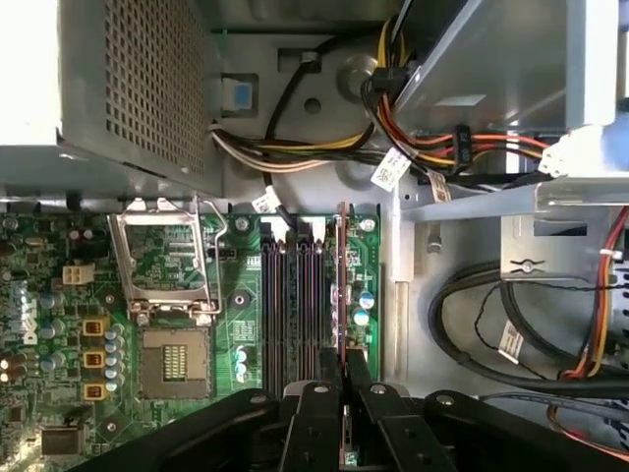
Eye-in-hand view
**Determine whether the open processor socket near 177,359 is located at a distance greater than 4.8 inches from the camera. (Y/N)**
Y

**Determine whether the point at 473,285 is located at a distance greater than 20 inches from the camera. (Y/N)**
N

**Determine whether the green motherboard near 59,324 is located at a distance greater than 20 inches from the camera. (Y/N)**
N

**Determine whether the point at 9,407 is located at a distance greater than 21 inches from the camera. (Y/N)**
N

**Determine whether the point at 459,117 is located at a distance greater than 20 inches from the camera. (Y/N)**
N

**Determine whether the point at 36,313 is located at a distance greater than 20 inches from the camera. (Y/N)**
N

